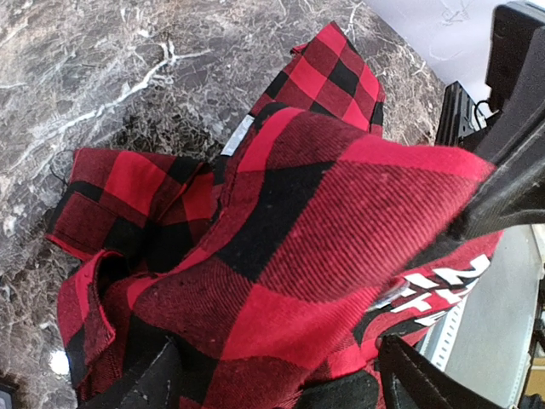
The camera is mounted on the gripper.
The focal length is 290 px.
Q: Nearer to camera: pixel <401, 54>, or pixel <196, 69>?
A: Pixel <196, 69> is closer.
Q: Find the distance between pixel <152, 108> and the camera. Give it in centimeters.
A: 23.8 cm or so.
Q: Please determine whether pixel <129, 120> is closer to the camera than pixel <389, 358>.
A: No
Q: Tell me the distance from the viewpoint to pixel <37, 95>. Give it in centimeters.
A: About 19.5 cm from the camera.
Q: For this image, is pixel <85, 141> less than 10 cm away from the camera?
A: No
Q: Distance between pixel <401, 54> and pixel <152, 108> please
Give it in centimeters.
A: My estimate is 43.2 cm.
